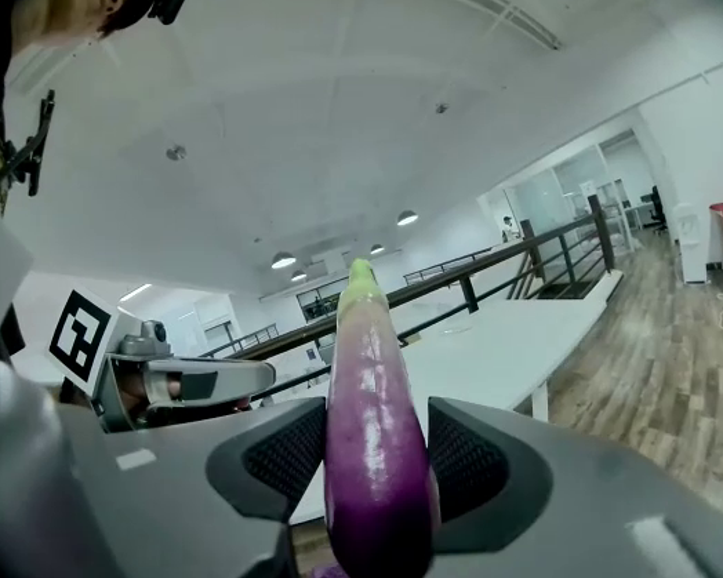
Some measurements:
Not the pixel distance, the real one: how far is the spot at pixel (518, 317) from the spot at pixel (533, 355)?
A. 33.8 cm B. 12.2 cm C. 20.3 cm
A
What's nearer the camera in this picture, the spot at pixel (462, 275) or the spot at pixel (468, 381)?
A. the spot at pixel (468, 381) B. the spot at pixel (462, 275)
A
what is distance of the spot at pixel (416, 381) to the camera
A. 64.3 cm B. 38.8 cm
A
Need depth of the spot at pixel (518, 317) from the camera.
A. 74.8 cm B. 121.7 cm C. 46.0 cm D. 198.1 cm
A
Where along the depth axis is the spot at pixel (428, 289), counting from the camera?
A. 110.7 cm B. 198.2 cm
A
